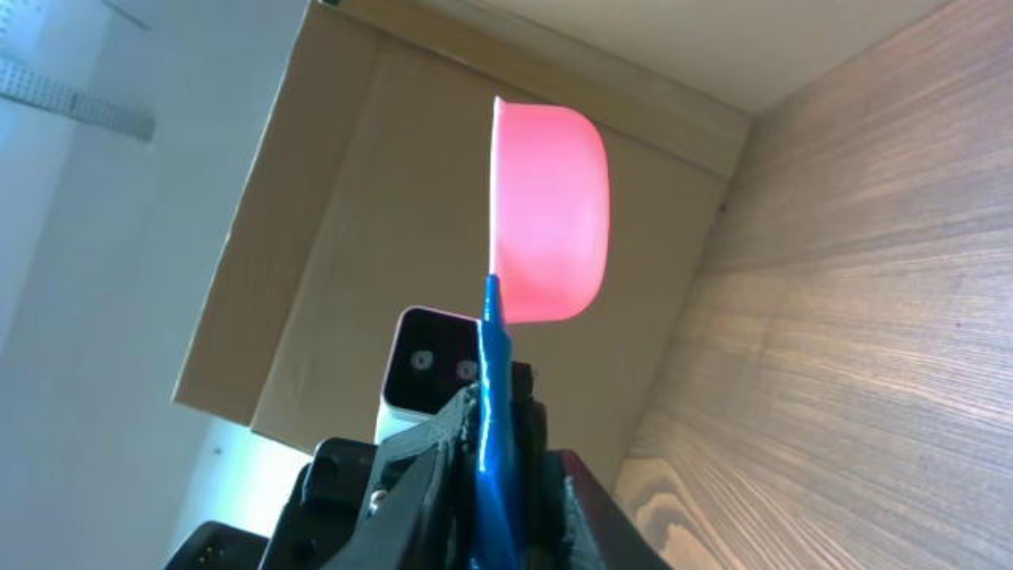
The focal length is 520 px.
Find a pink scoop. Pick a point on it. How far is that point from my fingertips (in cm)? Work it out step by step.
Where the fingertips would meet: pixel (500, 472), depth ≈ 9.5 cm
Pink scoop: pixel (550, 168), depth ≈ 13.3 cm
Forward = object depth − fingertip depth = 13.3 − 9.5 = 3.8 cm
Right of the fingertips ≈ 1.3 cm
Down from the fingertips ≈ -6.5 cm
Distance = √(forward² + right² + down²) = √(3.8² + 1.3² + (-6.5)²) = 7.6 cm
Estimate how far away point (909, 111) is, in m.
0.485
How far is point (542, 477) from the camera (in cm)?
8.7
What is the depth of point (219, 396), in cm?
82.5
